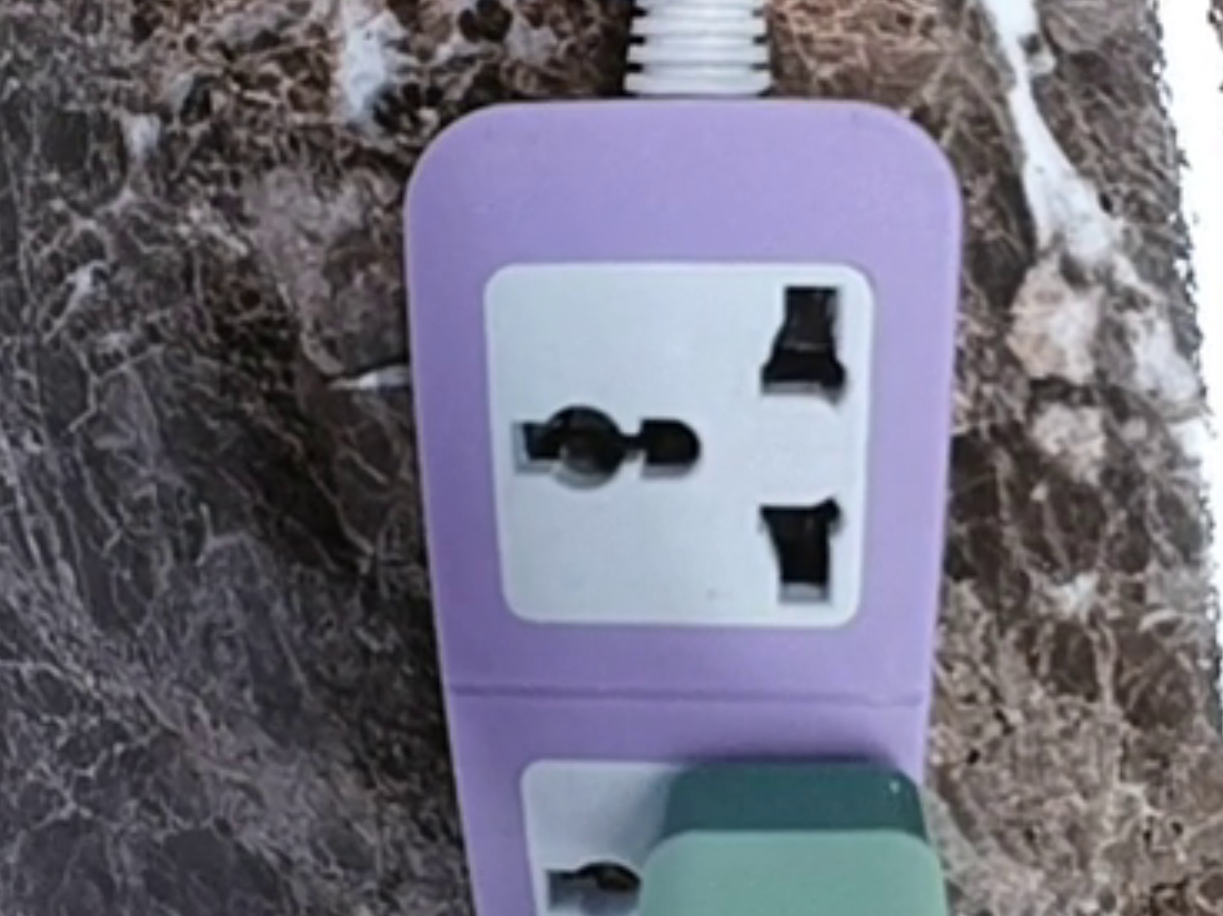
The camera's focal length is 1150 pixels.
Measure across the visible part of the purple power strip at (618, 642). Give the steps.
Physical size ~ 4.7 cm
Opposite edges: (441, 642), (931, 642)
Size in pixels = 931 - 441 = 490 px
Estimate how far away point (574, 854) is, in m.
0.12
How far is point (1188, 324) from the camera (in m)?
0.13
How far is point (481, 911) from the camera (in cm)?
12.1
